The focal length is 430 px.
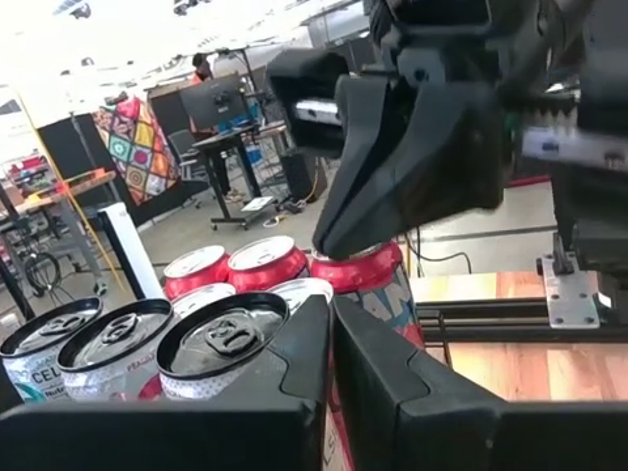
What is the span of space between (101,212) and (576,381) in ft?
7.78

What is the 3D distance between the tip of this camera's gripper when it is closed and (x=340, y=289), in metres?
0.17

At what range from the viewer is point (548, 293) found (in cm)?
58.5

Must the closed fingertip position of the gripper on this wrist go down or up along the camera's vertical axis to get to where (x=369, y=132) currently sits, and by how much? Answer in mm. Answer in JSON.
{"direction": "up", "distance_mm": 63}

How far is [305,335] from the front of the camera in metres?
0.08

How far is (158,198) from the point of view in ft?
17.89

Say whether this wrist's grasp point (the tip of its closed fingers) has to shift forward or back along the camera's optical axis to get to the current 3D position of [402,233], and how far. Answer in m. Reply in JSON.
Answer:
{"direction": "forward", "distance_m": 0.065}

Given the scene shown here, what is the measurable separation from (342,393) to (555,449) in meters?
0.06

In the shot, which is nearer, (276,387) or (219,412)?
(219,412)

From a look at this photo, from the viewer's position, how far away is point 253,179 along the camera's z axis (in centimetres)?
456.3

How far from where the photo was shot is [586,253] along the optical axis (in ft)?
1.57

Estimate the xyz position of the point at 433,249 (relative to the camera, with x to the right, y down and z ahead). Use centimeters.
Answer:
(76.4, 8.9, 277.0)

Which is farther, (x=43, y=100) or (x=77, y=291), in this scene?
(x=43, y=100)

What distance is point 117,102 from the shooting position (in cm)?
512.7

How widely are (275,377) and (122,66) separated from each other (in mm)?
5886

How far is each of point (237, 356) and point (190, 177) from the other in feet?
18.21

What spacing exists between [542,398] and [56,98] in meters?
5.79

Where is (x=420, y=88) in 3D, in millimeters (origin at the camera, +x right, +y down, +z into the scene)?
(41, -57, 168)

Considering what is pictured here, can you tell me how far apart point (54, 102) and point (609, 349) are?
5.79 metres

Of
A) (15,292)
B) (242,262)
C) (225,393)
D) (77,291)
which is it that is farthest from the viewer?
(77,291)

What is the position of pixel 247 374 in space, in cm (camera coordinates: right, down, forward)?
(-1.0, 2.1, 6.4)

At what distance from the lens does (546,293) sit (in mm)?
589

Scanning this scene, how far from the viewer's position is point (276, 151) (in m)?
4.57

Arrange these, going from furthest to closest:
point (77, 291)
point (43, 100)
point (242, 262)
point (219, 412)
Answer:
point (43, 100) > point (77, 291) > point (242, 262) > point (219, 412)

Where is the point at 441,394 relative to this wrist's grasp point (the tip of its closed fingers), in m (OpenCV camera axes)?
(0.014, 0.002, -0.050)

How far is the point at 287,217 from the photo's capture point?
13.819ft

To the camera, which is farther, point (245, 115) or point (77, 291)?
point (245, 115)
